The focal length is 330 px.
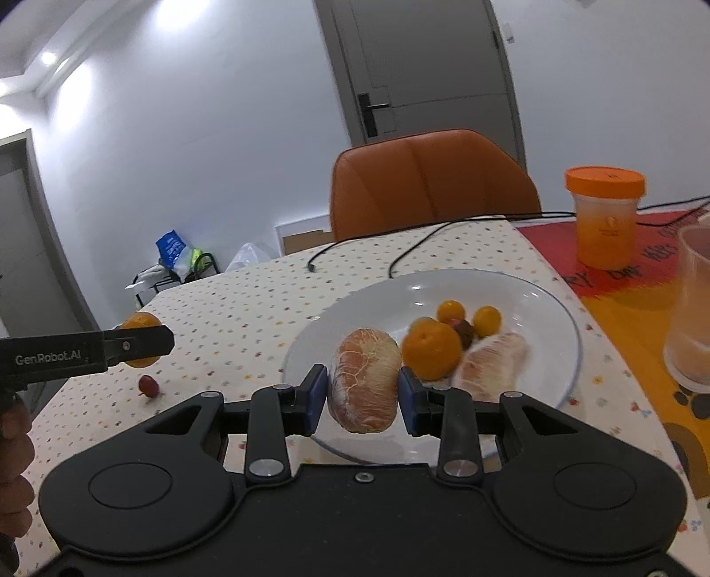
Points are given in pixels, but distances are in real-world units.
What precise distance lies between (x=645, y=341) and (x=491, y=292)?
0.150 meters

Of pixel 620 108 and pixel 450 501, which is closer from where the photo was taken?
pixel 450 501

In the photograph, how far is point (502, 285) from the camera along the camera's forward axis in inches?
10.59

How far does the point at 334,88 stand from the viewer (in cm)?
145.1

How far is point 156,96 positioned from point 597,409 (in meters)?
2.311

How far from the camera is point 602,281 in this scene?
0.293 m

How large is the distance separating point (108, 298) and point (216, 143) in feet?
5.479

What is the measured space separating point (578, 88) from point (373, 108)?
3.274 ft

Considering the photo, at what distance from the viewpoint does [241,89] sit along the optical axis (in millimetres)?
1461

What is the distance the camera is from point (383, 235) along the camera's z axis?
56.3 centimetres

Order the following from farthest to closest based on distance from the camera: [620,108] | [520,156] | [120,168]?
1. [120,168]
2. [520,156]
3. [620,108]

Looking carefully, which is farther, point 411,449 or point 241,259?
point 241,259

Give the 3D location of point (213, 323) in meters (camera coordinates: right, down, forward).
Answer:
(-0.205, 0.040, 0.418)

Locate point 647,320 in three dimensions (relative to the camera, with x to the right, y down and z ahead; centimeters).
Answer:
(25.9, 2.4, 22.1)

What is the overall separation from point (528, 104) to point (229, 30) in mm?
1629

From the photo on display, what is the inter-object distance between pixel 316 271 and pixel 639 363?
42.4cm

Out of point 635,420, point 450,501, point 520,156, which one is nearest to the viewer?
point 450,501

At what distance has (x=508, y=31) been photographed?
111.3cm

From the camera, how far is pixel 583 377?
0.632 ft

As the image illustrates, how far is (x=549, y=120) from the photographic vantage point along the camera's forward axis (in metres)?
1.111

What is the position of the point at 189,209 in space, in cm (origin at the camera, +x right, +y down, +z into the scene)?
(-108.2, -52.1, 180.0)

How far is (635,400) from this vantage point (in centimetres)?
15.6
